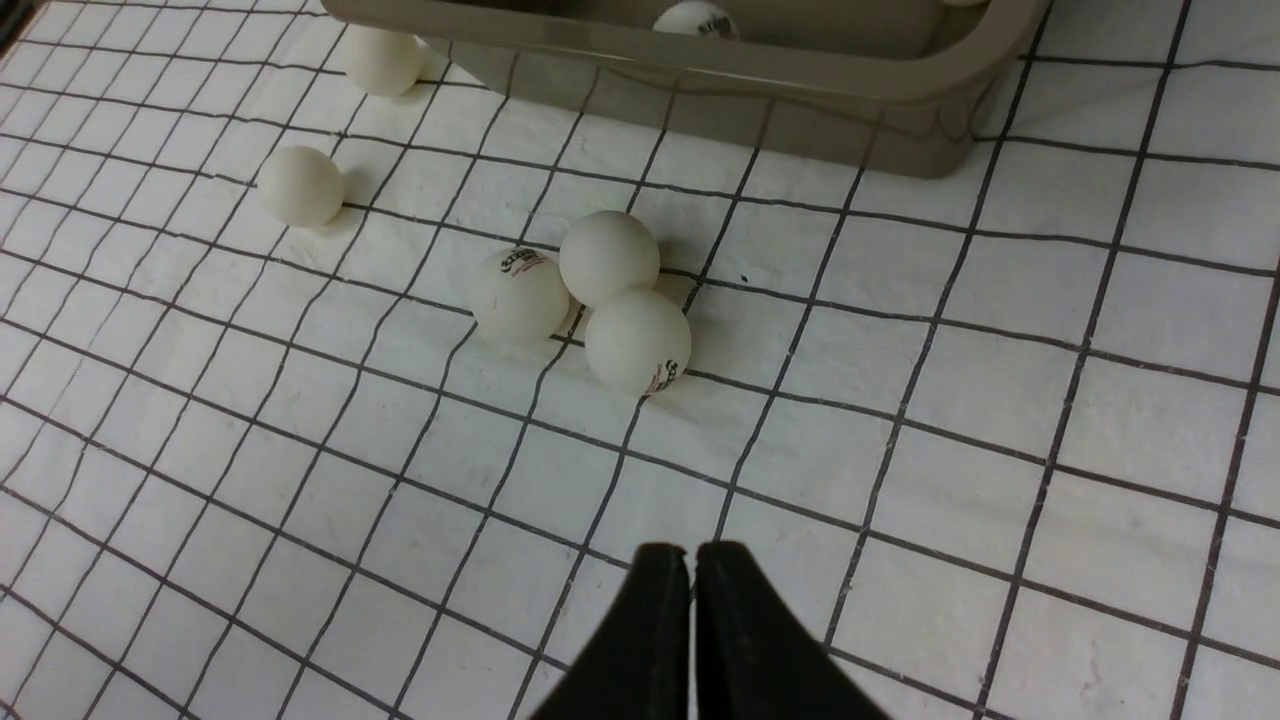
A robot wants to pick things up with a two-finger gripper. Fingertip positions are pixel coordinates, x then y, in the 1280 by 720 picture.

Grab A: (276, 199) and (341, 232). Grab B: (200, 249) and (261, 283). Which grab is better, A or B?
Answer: A

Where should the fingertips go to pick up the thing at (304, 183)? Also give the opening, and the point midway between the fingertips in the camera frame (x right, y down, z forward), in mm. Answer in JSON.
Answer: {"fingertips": [[258, 237], [375, 165]], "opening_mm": 73, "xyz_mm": [-174, -88, 461]}

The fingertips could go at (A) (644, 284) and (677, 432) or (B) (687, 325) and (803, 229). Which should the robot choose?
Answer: A

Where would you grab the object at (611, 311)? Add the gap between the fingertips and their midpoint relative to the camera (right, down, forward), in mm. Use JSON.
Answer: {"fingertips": [[590, 410], [709, 306]], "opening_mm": 61, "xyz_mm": [-4, -7, 350]}

